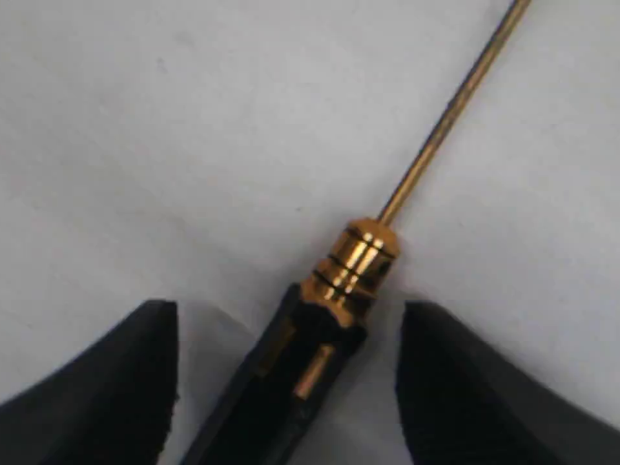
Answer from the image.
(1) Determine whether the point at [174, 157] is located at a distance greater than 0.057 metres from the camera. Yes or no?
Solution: Yes
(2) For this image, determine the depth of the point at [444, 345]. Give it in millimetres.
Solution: 98
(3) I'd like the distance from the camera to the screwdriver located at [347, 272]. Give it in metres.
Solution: 0.113
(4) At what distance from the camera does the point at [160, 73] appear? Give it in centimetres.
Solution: 13.4
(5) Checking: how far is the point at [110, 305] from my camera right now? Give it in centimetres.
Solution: 13.6
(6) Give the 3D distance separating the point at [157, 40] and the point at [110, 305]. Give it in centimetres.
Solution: 6.4
